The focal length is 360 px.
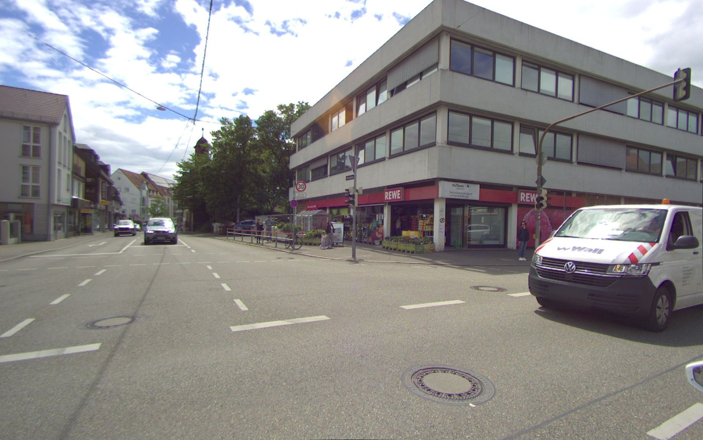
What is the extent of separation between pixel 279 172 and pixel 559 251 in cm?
4496

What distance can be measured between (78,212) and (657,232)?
44.6 m

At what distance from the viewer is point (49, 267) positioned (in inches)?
411

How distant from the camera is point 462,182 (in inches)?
737

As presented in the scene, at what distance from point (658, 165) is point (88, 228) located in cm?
5396

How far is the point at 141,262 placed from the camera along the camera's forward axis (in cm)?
1186

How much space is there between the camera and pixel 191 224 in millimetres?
56685

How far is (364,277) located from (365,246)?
32.7 feet

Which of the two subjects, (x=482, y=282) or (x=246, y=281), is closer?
(x=246, y=281)

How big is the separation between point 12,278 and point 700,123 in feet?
144

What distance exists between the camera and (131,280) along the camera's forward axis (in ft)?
28.1

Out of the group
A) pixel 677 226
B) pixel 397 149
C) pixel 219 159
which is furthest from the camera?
pixel 219 159

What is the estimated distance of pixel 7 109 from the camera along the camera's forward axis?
24.1 meters

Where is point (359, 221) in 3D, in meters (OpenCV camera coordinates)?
(0.40, -0.10, 25.24)

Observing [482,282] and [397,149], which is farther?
[397,149]

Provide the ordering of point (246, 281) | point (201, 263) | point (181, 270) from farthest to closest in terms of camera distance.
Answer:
point (201, 263) → point (181, 270) → point (246, 281)

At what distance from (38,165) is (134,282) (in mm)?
24461

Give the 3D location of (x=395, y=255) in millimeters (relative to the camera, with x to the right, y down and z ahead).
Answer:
(1814, 1355, 15830)

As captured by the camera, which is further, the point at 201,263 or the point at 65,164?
the point at 65,164

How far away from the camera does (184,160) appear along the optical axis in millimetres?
50214

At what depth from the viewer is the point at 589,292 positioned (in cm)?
588

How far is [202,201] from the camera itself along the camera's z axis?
54621 millimetres

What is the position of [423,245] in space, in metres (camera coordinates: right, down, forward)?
(3.51, 1.11, 18.41)
